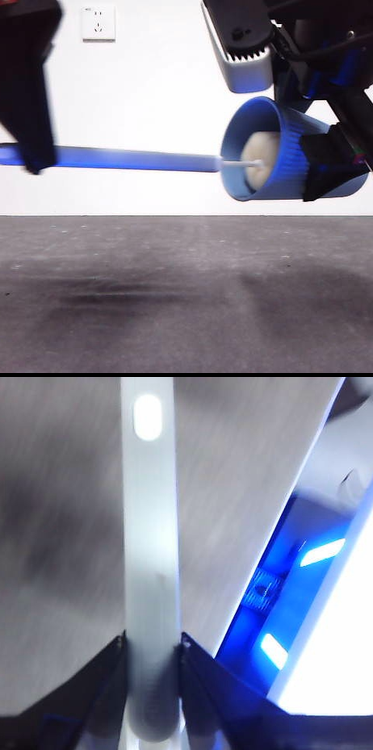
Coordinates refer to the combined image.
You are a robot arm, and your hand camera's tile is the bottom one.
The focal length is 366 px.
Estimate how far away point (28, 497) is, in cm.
24.8
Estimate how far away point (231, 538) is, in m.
0.243
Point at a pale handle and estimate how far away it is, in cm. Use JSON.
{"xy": [149, 539], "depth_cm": 11.4}
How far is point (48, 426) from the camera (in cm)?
24.8
